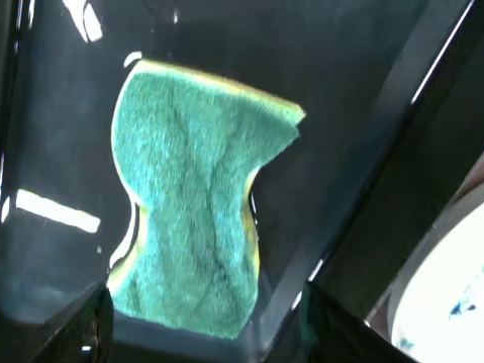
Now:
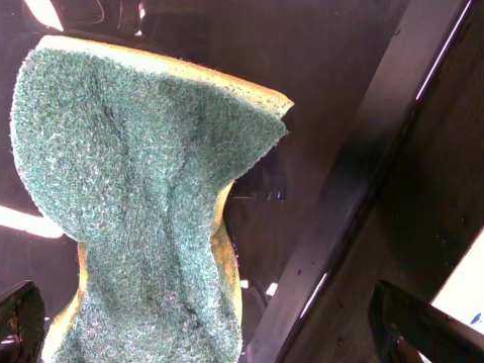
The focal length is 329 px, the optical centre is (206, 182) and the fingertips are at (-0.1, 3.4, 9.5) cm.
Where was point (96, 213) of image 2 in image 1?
[163, 184]
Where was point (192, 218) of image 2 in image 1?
[228, 192]
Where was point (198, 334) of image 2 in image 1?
[224, 285]
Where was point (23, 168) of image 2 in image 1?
[118, 149]
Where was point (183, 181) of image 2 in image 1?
[223, 166]
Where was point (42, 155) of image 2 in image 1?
[132, 142]
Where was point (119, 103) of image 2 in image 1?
[185, 110]
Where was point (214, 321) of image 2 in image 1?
[238, 273]
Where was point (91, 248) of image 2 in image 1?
[155, 209]
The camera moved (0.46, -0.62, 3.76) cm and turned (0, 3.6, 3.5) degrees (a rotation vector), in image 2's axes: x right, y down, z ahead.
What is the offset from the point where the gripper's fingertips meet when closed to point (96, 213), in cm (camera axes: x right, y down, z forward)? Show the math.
Same point in image 1: (163, 184)
Lens distortion: small
Corrected for the turn = (163, 184) rotated by (0, -3.6, -3.5) degrees = (142, 187)
Parallax in x = 142 - 96 = 46 px
Pixels from centre = 142 - 206 = -64 px
Depth = (focal length * move right - pixels from centre * move ahead) / parallax = (329 * 0.46 - (-64) * 3.76) / 46 = (151.34 - (-240.64)) / 46 = 391.98 / 46 = 8.5 cm
Right of the camera = (x - centre x) * depth / focal length = (96 - 206) * 8.5 / 329 = -2.8 cm
Down from the camera = (y - centre y) * depth / focal length = (213 - 182) * 8.5 / 329 = 0.8 cm
Offset = (right, down, depth) - fingertips = (-2.8, 0.8, 8.5) - (-0.1, 3.4, 9.5) = (-2.7, -2.6, -1.0) cm
Is that point where the fingertips would close? no
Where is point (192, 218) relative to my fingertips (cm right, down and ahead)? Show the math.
Same point in image 1: (228, 192)
Lens distortion: small
Corrected for the turn = (228, 192) rotated by (0, -3.6, -3.5) degrees = (208, 191)
Parallax in y = 191 - 218 = -27 px
Pixels from centre = 191 - 182 = 9 px
Depth = (focal length * move down - pixels from centre * move ahead) / parallax = (329 * (-0.62) - 9 * 3.76) / (-27) = (-203.98 - 33.84) / (-27) = -237.82 / (-27) = 8.8 cm
Right of the camera = (x - centre x) * depth / focal length = (192 - 206) * 8.8 / 329 = -0.4 cm
Down from the camera = (y - centre y) * depth / focal length = (218 - 182) * 8.8 / 329 = 1.0 cm
Offset = (right, down, depth) - fingertips = (-0.4, 1.0, 8.8) - (-0.1, 3.4, 9.5) = (-0.3, -2.4, -0.7) cm
Is that point where the fingertips would close? no
